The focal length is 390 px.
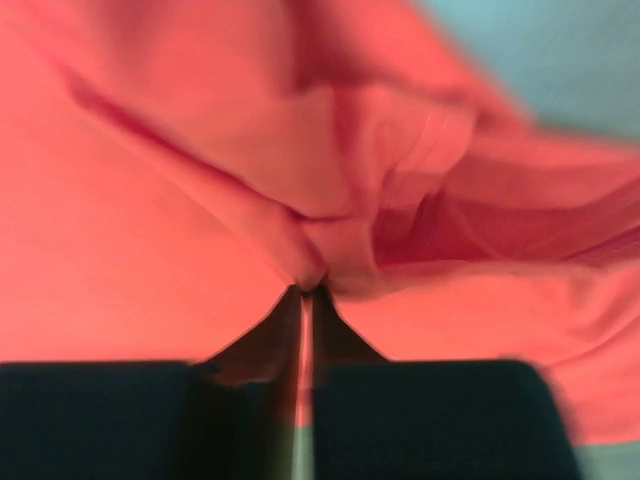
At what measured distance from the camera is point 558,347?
18.8 centimetres

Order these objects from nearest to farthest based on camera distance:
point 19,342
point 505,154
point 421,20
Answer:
point 421,20
point 505,154
point 19,342

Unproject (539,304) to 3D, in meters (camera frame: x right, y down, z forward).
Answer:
(0.098, 0.028, 0.177)

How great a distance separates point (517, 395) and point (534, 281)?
15.6 cm

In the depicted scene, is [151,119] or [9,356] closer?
[151,119]

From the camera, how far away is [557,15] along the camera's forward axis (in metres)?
0.119

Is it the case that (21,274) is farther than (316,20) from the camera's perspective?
Yes

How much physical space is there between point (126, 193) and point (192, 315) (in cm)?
7.2

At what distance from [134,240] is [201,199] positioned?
43 mm

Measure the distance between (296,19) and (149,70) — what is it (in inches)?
2.08

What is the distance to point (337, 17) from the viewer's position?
4.78 inches

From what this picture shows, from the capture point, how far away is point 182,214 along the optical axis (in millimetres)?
166

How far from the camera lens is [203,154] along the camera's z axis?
0.145 m

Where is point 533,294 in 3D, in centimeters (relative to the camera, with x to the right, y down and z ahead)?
(9.4, 2.3, 17.4)

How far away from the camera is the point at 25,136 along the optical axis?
0.496ft

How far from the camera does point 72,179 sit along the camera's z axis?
16.0 centimetres

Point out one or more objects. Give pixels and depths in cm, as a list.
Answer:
- orange cloth [149,250]: 17.9 cm

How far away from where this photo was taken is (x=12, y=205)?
0.556ft
